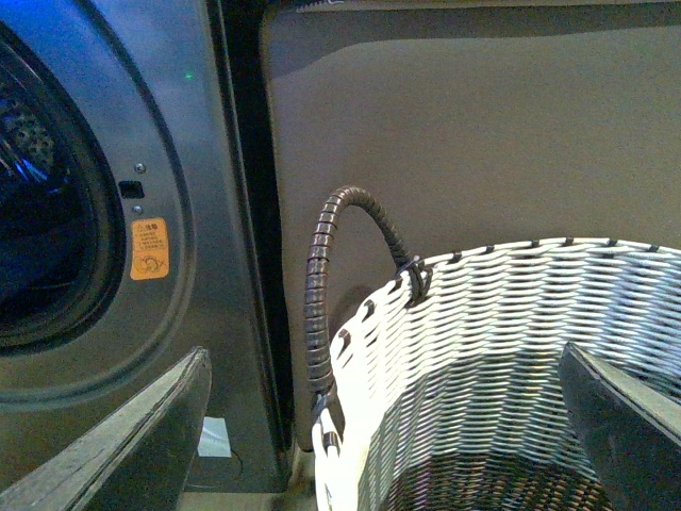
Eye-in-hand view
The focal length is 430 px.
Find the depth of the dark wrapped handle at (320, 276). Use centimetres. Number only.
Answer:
20.2
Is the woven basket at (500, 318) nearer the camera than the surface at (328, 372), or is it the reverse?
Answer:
surface at (328, 372)
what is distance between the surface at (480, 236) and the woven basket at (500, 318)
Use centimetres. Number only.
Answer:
7.8
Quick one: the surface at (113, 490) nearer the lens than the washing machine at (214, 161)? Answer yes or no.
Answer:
Yes
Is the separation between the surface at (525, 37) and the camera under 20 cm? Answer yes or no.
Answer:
No
